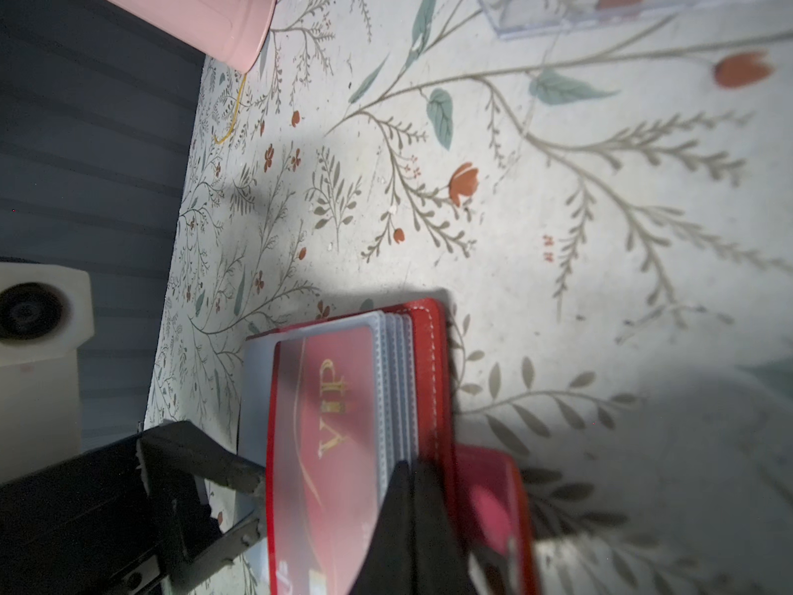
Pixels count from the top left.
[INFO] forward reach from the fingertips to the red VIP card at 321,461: 0.3 inches.
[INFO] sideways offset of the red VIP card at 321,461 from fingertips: Left: 1.2 inches.
